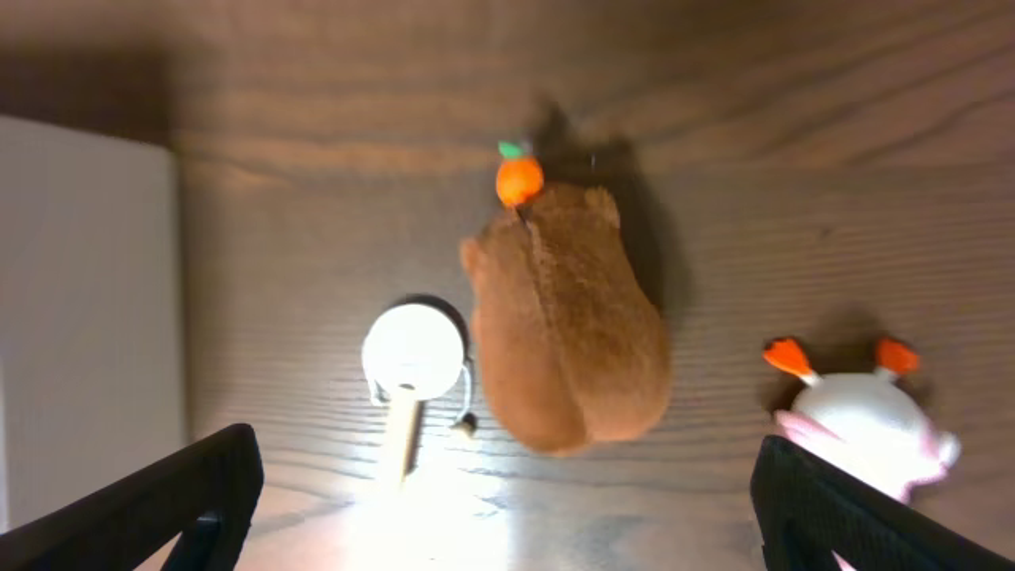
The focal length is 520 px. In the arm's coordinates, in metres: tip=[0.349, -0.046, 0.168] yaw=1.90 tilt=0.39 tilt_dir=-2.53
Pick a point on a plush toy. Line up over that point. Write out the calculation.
Plush toy: pixel (568, 330)
Spot straight below the gripper: (533, 360)
Gap right in the image ≈ 0.013 m
Gap up in the image ≈ 0.013 m
Image right, in the arm's axes = (cos(yaw), sin(yaw)) = (cos(1.90), sin(1.90)) = (-0.323, 0.946)
Image up, in the arm's axes = (-sin(yaw), cos(yaw)) = (-0.946, -0.323)
Move = gap right × image right + gap up × image up = 0.013 × (-0.323, 0.946) + 0.013 × (-0.946, -0.323) = (-0.016, 0.008) m
New position = tip + move = (0.349, -0.046) + (-0.016, 0.008) = (0.333, -0.038) m
Length of the move = √((-0.016)² + 0.008²) = 0.018 m
Already lined up (within 0.02 m)? 0.018 < 0.02, so yes
